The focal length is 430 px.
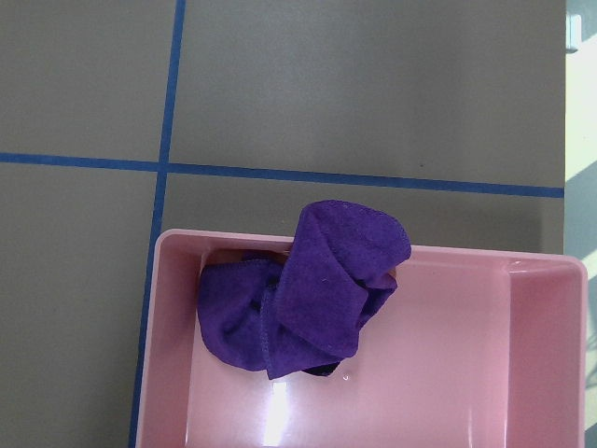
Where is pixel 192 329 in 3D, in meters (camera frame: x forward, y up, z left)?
(0.415, -0.102, 0.103)

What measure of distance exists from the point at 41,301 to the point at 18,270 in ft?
0.135

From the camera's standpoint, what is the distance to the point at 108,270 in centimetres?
43.4

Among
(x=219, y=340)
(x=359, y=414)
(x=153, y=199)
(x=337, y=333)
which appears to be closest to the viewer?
(x=337, y=333)

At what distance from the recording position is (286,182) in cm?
43.6

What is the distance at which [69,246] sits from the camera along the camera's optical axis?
17.21 inches

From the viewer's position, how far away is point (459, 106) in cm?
43.8

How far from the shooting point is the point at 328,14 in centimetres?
45.2

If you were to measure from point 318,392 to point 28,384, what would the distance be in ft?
0.941

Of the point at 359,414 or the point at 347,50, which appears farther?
the point at 347,50

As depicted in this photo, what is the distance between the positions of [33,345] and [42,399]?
5.4cm

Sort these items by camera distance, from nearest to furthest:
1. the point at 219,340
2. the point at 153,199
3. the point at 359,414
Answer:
1. the point at 219,340
2. the point at 359,414
3. the point at 153,199

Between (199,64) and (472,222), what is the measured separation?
32.2 cm

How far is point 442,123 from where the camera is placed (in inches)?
17.22

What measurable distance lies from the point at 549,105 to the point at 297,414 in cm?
39.7

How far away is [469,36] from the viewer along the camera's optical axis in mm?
445

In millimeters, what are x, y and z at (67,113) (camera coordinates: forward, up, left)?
(450, 114, 243)

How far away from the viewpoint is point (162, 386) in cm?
35.2

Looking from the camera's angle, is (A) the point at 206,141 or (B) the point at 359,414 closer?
(B) the point at 359,414

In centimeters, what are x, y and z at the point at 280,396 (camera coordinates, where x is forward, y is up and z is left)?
(41.3, -16.6, 1.9)

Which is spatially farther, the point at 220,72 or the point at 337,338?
the point at 220,72

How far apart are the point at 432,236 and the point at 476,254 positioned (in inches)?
3.93

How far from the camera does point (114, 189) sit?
0.441m
